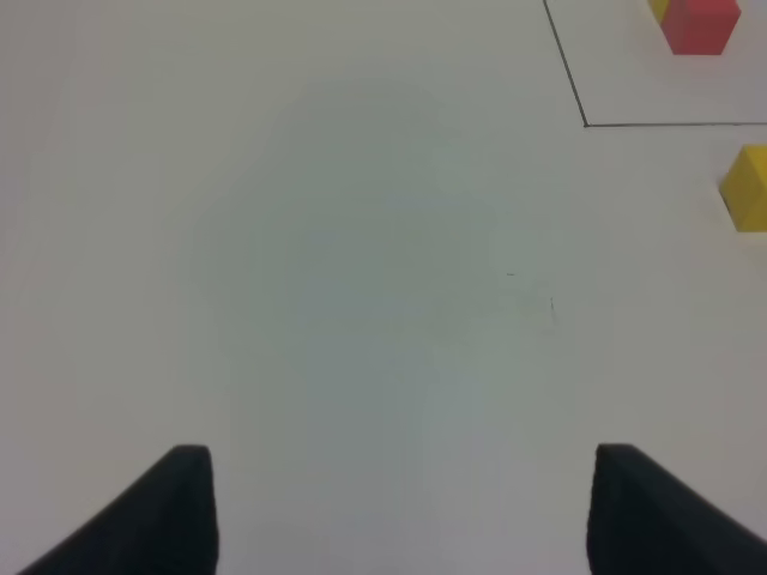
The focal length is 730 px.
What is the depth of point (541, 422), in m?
0.377
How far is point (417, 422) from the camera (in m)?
0.374
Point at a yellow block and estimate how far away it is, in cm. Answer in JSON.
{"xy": [746, 187], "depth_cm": 45.7}
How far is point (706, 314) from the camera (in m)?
0.420
